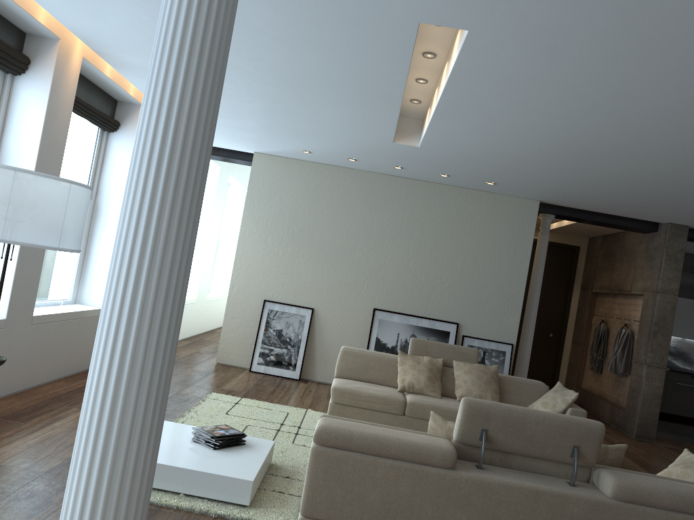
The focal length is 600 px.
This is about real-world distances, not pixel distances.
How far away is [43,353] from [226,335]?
3020mm

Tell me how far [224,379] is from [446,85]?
4585 mm

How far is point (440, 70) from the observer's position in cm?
495

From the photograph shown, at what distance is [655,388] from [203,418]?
20.2 ft

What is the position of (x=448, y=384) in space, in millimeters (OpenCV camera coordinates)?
(1110, 1370, 6584)

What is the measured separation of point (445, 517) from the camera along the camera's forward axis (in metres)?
3.09

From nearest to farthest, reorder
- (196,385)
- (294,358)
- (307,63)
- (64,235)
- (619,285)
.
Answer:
(64,235) → (307,63) → (196,385) → (294,358) → (619,285)

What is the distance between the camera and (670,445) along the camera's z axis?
8.21 meters

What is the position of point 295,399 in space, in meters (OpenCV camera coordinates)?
(-0.59, 1.61, 6.90)

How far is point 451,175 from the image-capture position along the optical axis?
7660mm

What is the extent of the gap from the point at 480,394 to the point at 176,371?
3611 millimetres

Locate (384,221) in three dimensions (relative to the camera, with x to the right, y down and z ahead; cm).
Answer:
(52, -53, 833)

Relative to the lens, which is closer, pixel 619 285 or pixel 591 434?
pixel 591 434

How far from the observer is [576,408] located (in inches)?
238

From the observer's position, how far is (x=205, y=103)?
1291mm

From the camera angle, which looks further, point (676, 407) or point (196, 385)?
point (676, 407)

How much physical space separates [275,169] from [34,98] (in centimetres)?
382

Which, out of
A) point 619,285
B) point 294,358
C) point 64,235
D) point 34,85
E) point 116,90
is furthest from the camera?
point 619,285

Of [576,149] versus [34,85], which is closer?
[34,85]

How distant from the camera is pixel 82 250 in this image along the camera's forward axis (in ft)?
21.8

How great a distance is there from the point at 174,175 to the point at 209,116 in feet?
0.52

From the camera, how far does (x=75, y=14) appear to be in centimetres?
429

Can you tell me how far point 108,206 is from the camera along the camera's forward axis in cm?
673
